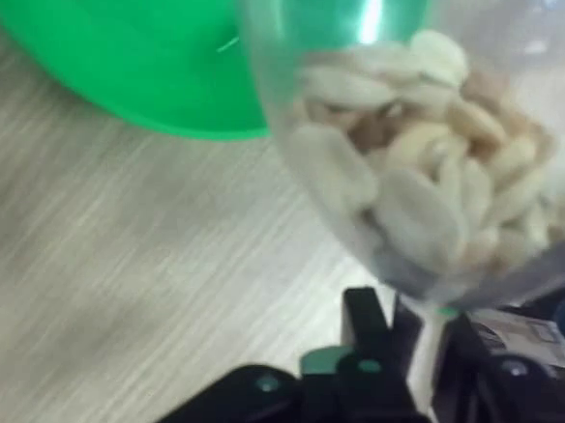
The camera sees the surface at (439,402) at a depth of 14.6 centimetres.
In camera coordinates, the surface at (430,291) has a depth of 13.0 centimetres.
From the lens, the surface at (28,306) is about 25.8 centimetres away.
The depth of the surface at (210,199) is 28.3 centimetres.
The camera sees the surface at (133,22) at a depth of 26.8 centimetres.
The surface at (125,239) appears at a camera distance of 27.1 centimetres.
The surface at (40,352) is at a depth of 25.9 centimetres.
